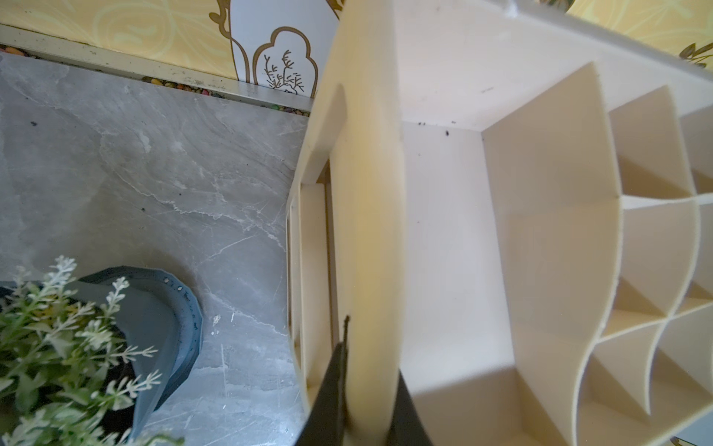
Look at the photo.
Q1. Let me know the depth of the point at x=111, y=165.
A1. 265 millimeters

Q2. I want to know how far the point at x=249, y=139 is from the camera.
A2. 318 millimeters

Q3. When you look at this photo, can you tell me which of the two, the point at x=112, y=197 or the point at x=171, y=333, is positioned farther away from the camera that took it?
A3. The point at x=112, y=197

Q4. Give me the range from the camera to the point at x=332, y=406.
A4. 64 millimeters

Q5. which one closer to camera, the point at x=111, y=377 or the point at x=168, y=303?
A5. The point at x=111, y=377

